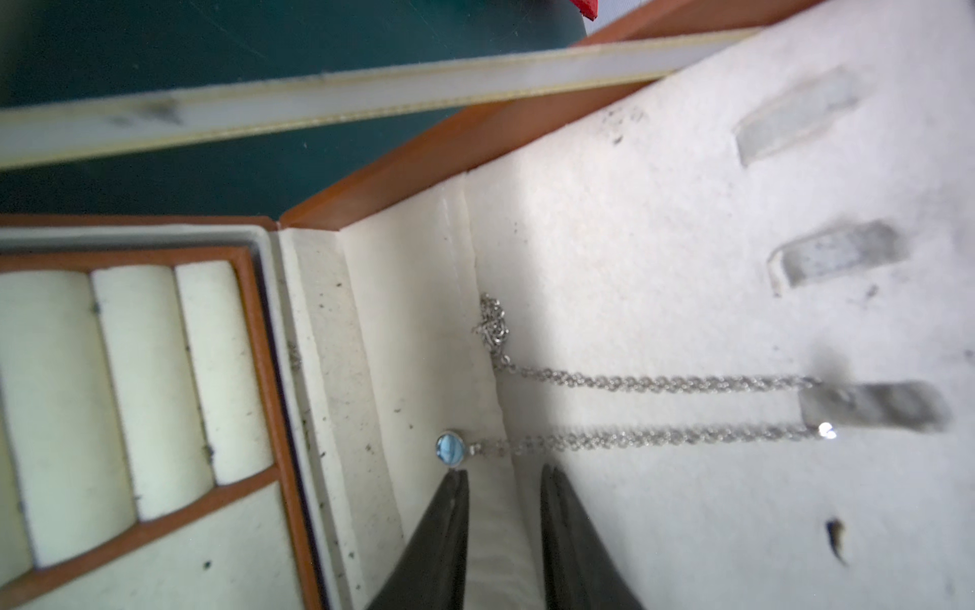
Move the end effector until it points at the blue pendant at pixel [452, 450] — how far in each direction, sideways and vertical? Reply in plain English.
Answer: 1.4 centimetres to the left and 0.9 centimetres up to line up with the blue pendant at pixel [452, 450].
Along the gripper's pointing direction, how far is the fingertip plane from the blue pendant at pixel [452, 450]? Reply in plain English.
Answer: Looks like 0.6 centimetres.
